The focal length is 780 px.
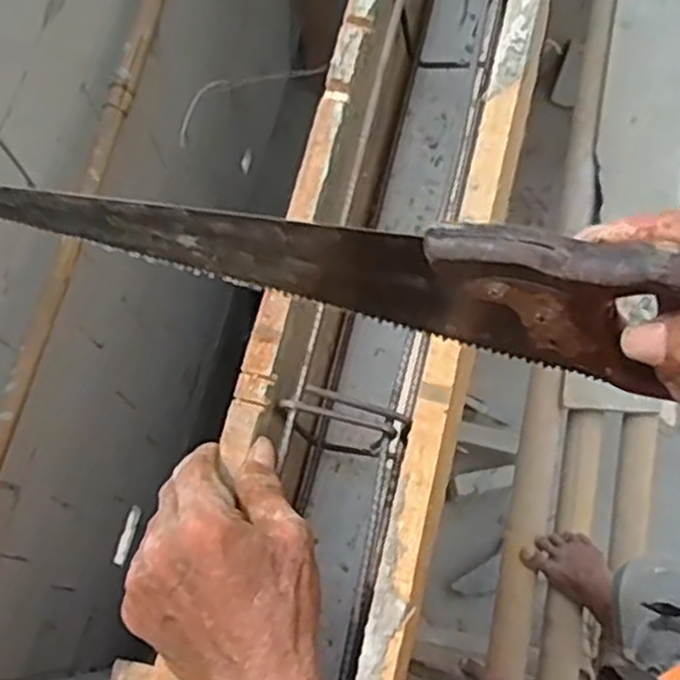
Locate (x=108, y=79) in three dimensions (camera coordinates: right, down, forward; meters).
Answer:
(-0.558, -0.625, 1.941)

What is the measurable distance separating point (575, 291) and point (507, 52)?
0.792 ft

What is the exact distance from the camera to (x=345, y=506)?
1.681 ft

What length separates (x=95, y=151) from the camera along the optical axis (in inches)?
73.48

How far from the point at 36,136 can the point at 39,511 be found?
3.703ft

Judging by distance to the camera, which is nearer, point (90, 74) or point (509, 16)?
point (509, 16)

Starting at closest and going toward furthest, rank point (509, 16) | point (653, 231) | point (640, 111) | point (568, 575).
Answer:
point (653, 231)
point (509, 16)
point (568, 575)
point (640, 111)

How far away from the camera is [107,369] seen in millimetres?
2491

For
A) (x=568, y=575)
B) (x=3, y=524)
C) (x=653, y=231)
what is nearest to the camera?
(x=653, y=231)

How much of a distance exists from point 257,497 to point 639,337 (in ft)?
0.615

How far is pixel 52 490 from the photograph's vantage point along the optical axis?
2.350 metres

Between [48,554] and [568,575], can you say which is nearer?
[568,575]

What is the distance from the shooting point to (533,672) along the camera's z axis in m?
1.240

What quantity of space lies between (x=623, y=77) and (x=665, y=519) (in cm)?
88.5

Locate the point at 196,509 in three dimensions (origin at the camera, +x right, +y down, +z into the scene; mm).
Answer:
(-62, 73, 334)

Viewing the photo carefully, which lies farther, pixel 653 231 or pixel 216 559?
pixel 216 559

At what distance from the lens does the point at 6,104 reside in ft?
5.435

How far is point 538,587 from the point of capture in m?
1.279

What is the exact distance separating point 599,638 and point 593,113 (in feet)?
3.273

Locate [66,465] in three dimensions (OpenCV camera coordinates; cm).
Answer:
(-84.0, 38.8, 240.0)

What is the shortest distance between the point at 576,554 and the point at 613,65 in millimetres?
956

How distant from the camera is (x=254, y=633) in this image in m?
0.324

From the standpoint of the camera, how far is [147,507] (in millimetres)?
2781
